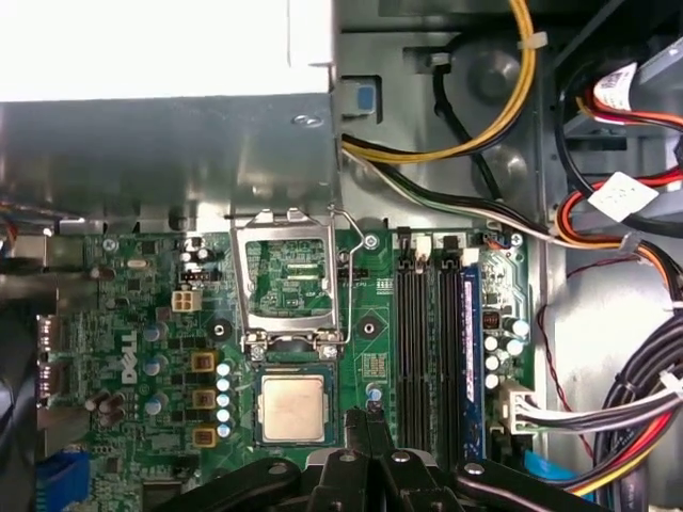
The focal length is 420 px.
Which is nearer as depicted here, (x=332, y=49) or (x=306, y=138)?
(x=332, y=49)

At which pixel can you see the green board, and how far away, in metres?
(139, 310), 0.215 metres

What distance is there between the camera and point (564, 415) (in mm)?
170

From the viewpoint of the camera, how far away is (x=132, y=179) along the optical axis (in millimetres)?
137

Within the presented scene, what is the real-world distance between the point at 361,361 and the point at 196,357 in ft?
0.266

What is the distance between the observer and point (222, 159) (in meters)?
0.115

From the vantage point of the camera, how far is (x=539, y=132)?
0.221 metres

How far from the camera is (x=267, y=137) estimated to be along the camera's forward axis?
97mm

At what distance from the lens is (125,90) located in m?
0.074

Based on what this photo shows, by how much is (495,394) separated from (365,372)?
0.208 ft

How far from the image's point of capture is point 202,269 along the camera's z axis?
8.43 inches

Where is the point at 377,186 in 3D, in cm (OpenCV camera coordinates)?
(1.9, -4.0, 22.4)

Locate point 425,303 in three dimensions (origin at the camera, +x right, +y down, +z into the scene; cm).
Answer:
(4.1, 2.1, 20.9)

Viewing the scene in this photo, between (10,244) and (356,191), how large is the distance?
6.14 inches

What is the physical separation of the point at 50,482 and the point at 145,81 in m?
0.198

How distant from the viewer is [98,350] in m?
0.214

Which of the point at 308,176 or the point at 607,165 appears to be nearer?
the point at 308,176

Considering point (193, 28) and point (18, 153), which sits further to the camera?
point (18, 153)

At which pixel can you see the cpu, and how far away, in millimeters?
[295,410], 206 millimeters
